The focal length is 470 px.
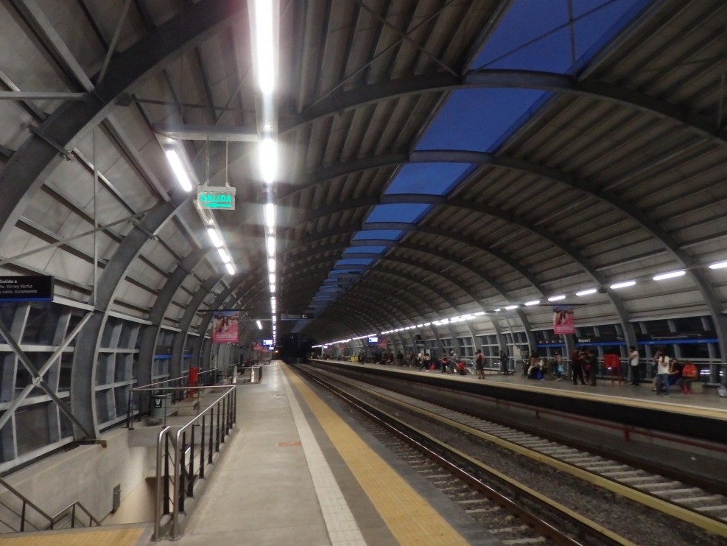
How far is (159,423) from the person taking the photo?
14.1 m

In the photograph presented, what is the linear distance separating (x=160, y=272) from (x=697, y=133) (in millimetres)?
16063

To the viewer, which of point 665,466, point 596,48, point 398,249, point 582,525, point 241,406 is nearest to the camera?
point 582,525

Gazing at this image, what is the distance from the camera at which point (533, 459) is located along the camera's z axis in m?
9.77

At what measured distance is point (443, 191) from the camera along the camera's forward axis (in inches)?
806

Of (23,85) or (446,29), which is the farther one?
(446,29)

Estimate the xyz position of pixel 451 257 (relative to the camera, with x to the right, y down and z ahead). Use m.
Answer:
(5.33, -0.93, 28.33)

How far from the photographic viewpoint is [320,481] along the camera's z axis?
23.4ft

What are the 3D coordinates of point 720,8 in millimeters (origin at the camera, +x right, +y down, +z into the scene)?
(7019, -5205, 9180)

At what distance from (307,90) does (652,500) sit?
9.71 m

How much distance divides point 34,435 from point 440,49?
460 inches

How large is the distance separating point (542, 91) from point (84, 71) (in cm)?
1051

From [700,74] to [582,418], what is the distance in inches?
368

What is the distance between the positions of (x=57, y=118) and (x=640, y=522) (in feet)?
31.3

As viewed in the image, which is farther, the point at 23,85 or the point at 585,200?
the point at 585,200

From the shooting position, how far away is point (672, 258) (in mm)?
17363

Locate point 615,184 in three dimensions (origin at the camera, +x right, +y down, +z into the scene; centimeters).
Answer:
(872, -306, 1621)

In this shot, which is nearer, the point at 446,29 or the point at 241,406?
the point at 446,29

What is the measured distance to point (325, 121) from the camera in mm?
12474

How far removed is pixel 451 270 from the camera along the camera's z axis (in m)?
31.5

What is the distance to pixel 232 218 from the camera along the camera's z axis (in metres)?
15.4

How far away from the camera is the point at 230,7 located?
6.67 metres

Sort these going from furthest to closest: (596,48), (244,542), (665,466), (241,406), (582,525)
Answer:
(241,406) > (596,48) > (665,466) > (582,525) > (244,542)
